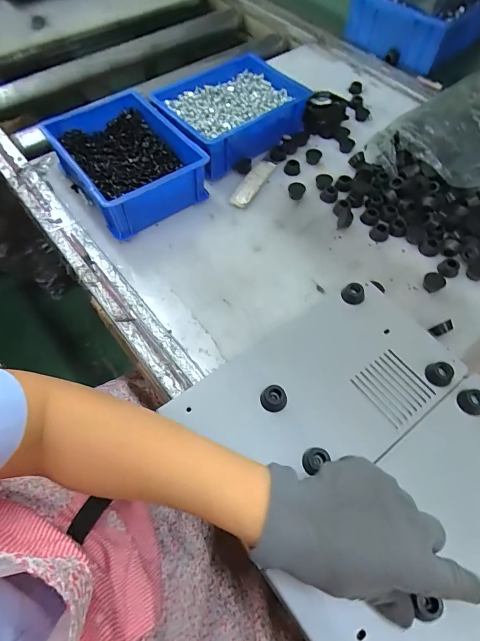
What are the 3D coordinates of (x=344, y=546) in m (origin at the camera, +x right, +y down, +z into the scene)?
(0.064, 0.139, 0.229)

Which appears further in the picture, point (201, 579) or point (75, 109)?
point (75, 109)

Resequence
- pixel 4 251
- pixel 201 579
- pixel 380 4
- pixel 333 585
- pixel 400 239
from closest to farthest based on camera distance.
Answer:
pixel 333 585 → pixel 201 579 → pixel 400 239 → pixel 380 4 → pixel 4 251

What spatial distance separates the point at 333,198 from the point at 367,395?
28.9 cm

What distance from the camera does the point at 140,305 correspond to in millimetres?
427

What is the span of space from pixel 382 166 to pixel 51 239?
475mm

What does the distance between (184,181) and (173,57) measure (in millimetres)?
625

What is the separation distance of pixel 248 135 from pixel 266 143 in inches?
1.97

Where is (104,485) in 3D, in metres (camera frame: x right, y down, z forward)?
(-0.100, 0.122, 0.275)

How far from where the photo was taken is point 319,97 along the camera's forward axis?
0.59 meters

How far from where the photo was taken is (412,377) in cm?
37.3

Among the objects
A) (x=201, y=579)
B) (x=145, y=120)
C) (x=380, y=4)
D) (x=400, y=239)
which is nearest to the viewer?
(x=201, y=579)

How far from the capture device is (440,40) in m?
0.64

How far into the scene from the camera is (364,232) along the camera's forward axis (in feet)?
1.62

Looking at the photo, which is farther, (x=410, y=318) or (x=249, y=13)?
(x=249, y=13)

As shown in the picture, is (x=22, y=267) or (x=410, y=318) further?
(x=22, y=267)

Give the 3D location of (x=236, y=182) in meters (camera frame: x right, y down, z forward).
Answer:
(-0.005, -0.198, 0.535)

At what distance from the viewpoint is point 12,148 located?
56.0cm

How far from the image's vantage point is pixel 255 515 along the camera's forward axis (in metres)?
0.24

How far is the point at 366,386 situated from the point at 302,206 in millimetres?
273

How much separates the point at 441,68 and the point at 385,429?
72.2cm

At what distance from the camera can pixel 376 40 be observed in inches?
29.21

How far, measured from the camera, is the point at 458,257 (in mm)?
456
